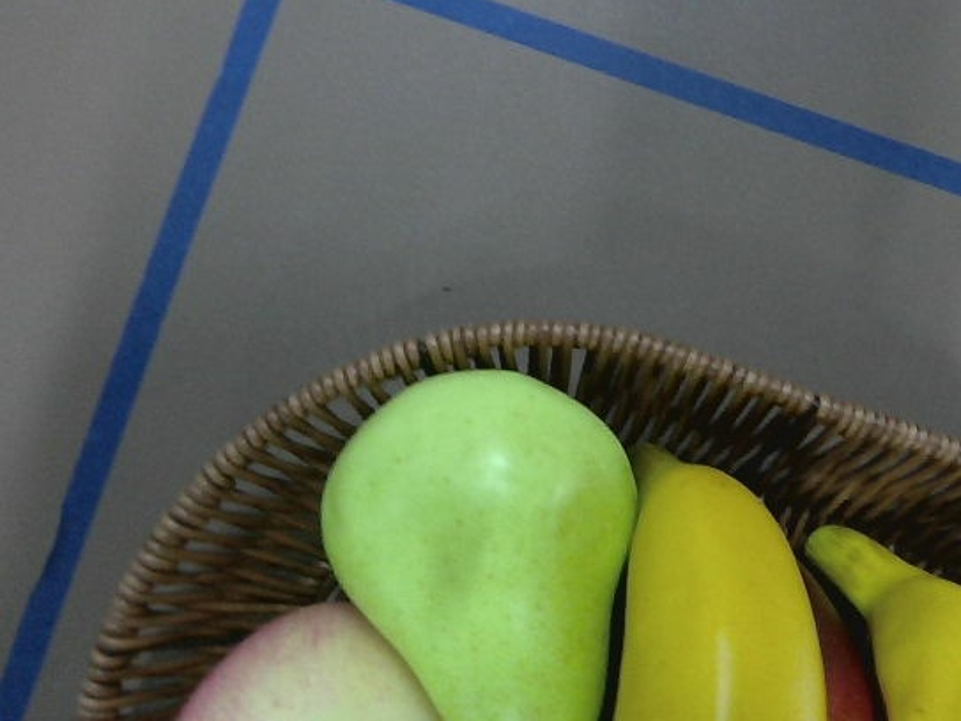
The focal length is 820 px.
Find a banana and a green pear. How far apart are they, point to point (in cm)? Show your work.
Banana: at (721, 633), depth ≈ 16.5 cm
Green pear: at (482, 498), depth ≈ 17.5 cm
Gap in the image plane ≈ 5.5 cm
Depth gap = 17.5 − 16.5 = 1.0 cm
Total distance = √(gap in the image plane² + depth gap²) = √(5.5² + 1.0²) = 5.6 cm
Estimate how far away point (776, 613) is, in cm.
17.1
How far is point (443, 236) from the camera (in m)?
0.25
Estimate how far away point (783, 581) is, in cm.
17.8
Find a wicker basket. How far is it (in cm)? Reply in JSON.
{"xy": [234, 557], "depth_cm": 21.9}
